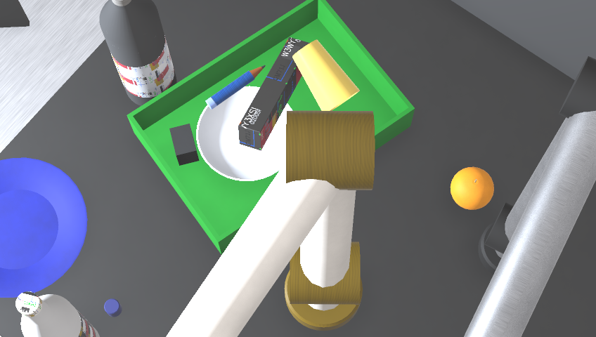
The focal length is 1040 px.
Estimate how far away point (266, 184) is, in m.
1.694
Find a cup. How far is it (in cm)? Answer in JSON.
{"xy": [324, 76], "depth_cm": 163.9}
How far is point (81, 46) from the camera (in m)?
2.524
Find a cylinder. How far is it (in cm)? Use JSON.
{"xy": [112, 307], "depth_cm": 160.4}
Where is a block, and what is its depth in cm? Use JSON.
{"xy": [184, 144], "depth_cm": 166.9}
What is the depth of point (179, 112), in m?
1.739
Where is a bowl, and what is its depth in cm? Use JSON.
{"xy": [228, 147], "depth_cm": 171.3}
